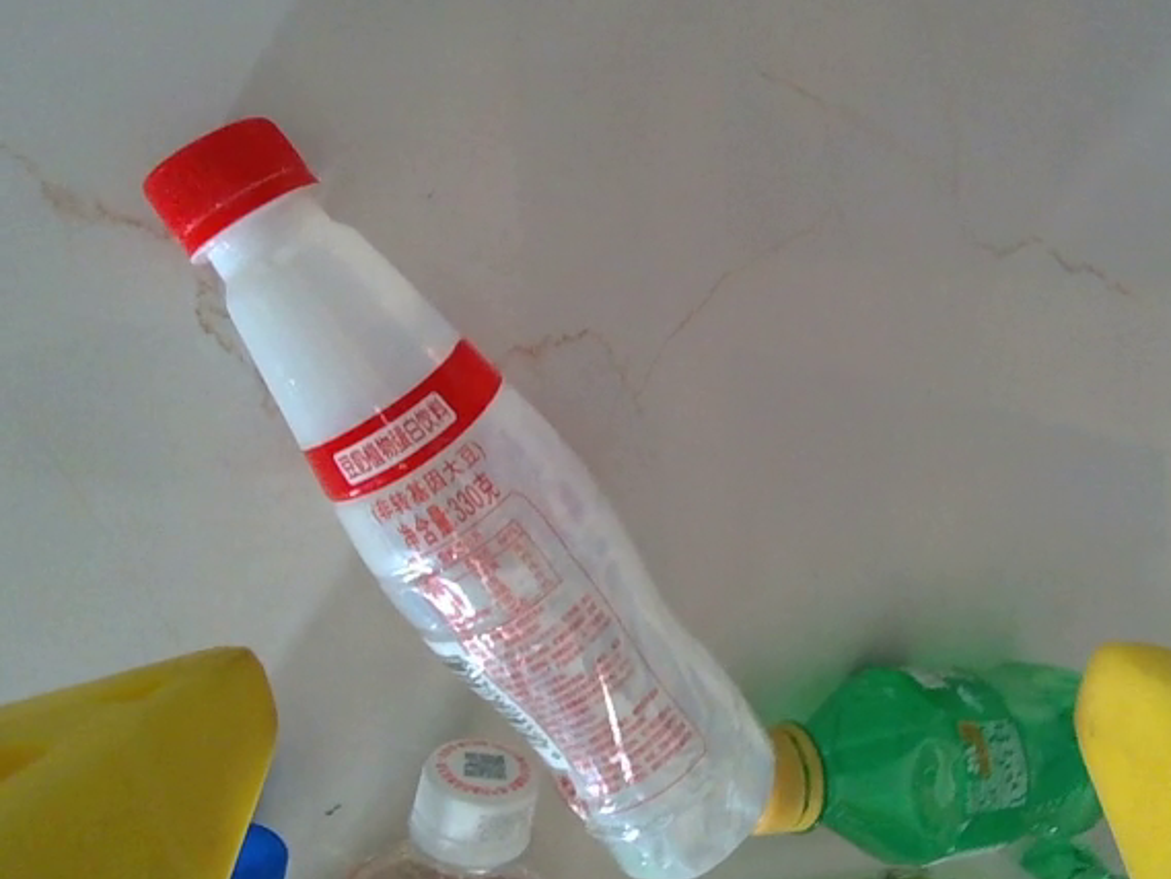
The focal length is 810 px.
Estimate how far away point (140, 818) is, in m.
0.073
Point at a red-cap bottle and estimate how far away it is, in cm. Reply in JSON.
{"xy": [474, 532], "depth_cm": 16.8}
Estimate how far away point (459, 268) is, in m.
0.208
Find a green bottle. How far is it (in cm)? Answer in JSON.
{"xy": [927, 758], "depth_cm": 25.2}
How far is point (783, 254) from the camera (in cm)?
25.5
